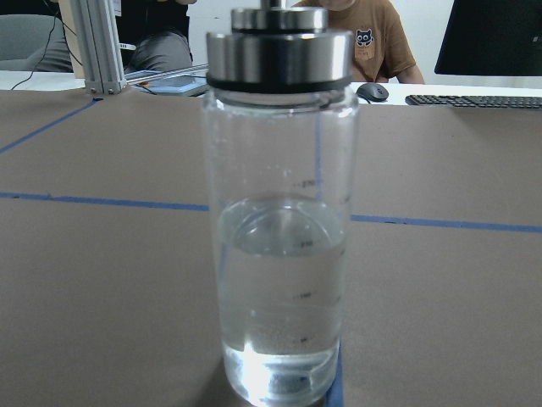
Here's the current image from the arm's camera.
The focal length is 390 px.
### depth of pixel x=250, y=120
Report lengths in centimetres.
Around 13.2 centimeters.

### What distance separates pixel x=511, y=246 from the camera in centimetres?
I'd say 31.2 centimeters.

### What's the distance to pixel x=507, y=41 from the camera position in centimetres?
Pixel x=507, y=41 sits about 73.7 centimeters away.

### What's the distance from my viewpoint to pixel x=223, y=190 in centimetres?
About 14.9 centimeters.

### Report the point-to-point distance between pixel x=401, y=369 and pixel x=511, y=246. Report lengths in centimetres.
Best guess: 16.8 centimeters.

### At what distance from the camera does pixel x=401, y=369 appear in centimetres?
Maybe 20.9 centimeters.

